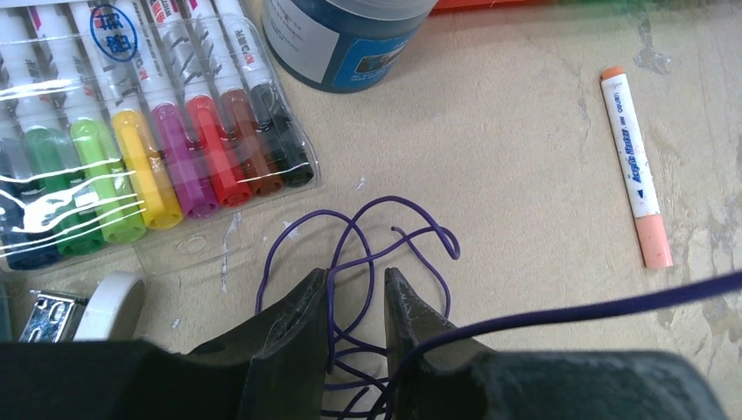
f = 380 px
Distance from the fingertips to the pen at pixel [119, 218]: 84 mm.
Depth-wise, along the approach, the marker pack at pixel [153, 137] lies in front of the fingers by 26 mm.
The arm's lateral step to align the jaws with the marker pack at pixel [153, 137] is 70 mm left.
